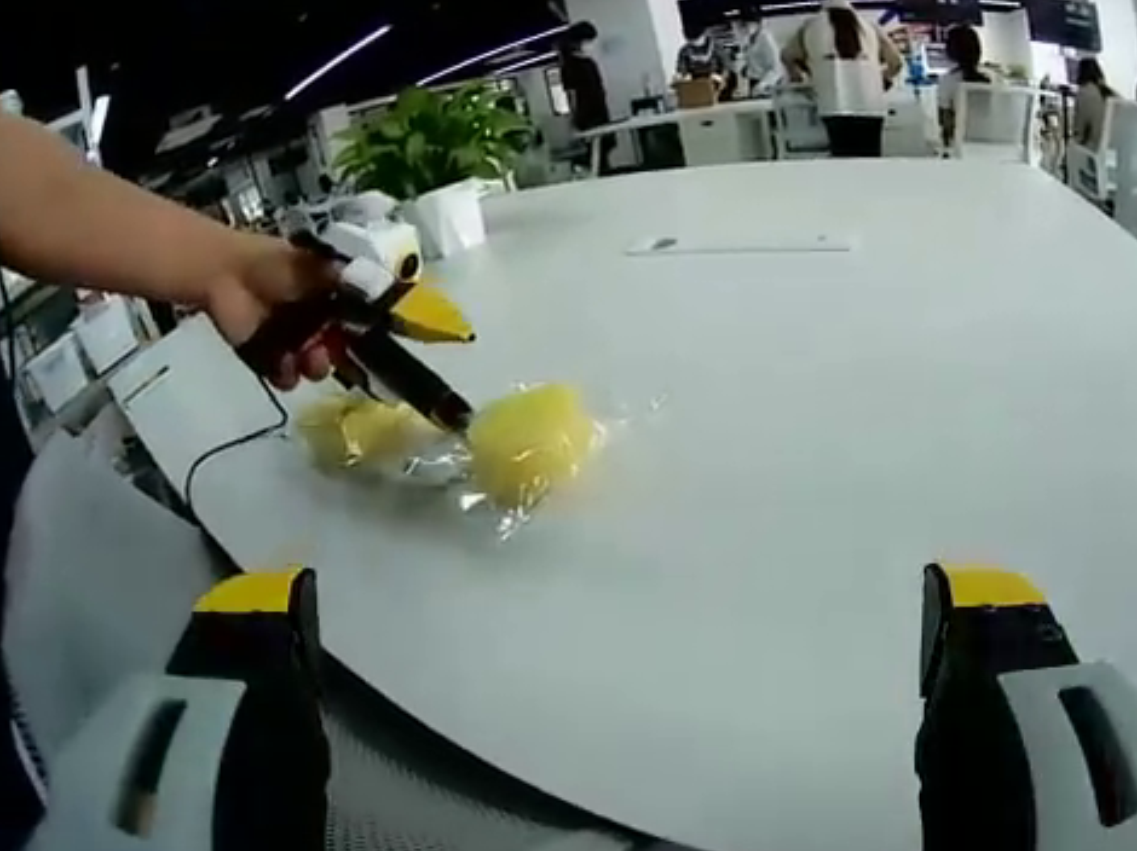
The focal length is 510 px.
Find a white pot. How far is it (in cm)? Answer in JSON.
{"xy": [448, 216], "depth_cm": 86.4}
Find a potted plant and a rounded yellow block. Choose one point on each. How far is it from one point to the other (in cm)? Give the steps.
Potted plant: at (419, 153), depth ≈ 77.3 cm
Rounded yellow block: at (533, 438), depth ≈ 29.3 cm
Offset in the image plane ≈ 48.4 cm
Depth offset = 77.3 - 29.3 = 48.0 cm
Total distance = sqrt(offset in the image plane^2 + depth offset^2) = sqrt(48.4^2 + 48.0^2) = 68.2 cm
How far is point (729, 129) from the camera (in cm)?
295.5
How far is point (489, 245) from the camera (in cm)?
91.1
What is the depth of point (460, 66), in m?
5.34
